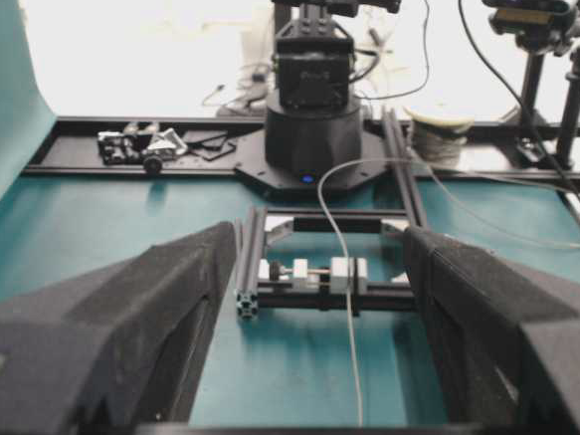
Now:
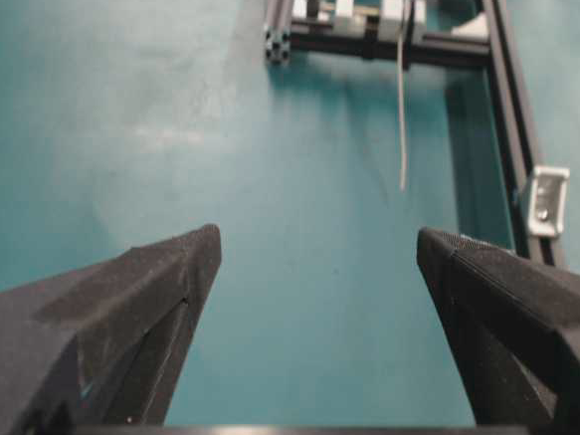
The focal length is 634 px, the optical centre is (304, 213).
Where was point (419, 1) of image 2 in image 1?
[360, 259]
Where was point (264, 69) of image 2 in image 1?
[236, 325]
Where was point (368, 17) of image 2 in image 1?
[321, 275]
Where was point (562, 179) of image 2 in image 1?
hidden
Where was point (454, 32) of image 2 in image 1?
[393, 281]
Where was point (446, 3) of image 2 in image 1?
[388, 252]
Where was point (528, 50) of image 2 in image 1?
hidden
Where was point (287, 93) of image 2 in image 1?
[257, 344]
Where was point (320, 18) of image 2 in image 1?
[281, 279]
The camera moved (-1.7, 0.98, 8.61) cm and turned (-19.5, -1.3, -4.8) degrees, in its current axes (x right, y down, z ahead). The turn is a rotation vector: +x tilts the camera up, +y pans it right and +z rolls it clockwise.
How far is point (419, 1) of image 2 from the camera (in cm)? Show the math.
Same point in image 1: (360, 259)
Lens distortion: small
Corrected for the turn = (360, 259) rotated by (19.5, 1.3, 4.8) degrees = (382, 45)
Parallax in y = 45 - 1 = 44 px
Pixels from centre = 45 - 213 = -168 px
Depth = (focal length * move down - pixels from centre * move ahead) / parallax = (634 * 0.98 - (-168) * 8.61) / 44 = (621.32 - (-1446.48)) / 44 = 2067.8 / 44 = 47.0 cm
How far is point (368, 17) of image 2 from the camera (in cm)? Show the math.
Same point in image 1: (321, 275)
Lens distortion: small
Corrected for the turn = (321, 275) rotated by (19.5, 1.3, 4.8) degrees = (340, 58)
Parallax in y = 58 - 17 = 41 px
Pixels from centre = 58 - 213 = -155 px
Depth = (focal length * move down - pixels from centre * move ahead) / parallax = (634 * 0.98 - (-155) * 8.61) / 41 = (621.32 - (-1334.55)) / 41 = 1955.87 / 41 = 47.7 cm
